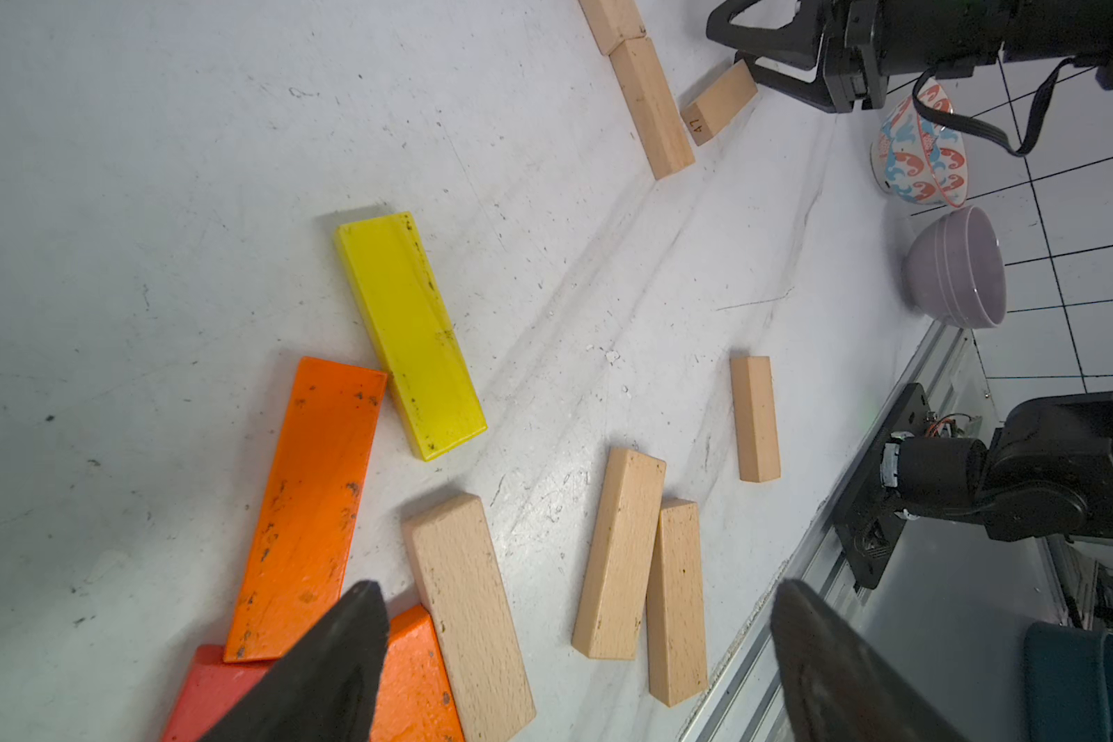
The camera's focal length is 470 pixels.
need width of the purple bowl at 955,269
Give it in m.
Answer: 0.110
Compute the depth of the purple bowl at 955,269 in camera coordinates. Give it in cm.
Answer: 43.9
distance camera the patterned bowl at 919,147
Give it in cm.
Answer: 42.8
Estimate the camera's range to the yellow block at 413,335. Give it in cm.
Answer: 18.1
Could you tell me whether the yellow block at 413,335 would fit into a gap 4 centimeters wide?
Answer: Yes
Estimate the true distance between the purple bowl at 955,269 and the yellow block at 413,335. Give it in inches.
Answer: 19.6
